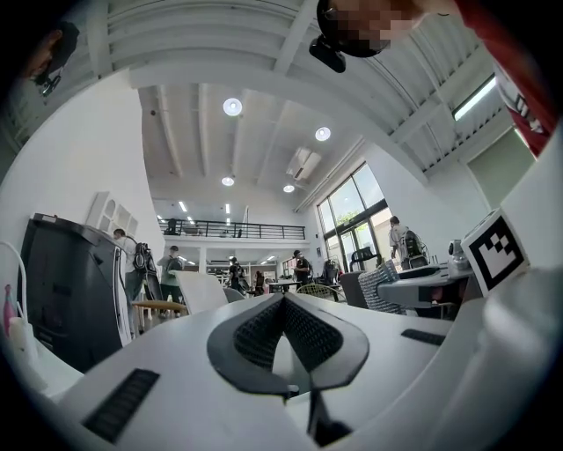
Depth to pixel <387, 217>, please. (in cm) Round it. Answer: 371
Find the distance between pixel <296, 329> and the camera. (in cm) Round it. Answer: 9
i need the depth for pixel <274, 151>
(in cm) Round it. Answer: 512
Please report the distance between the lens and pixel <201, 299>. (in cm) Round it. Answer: 57
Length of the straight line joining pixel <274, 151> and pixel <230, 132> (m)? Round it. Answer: 1.93
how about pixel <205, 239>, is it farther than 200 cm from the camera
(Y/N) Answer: Y
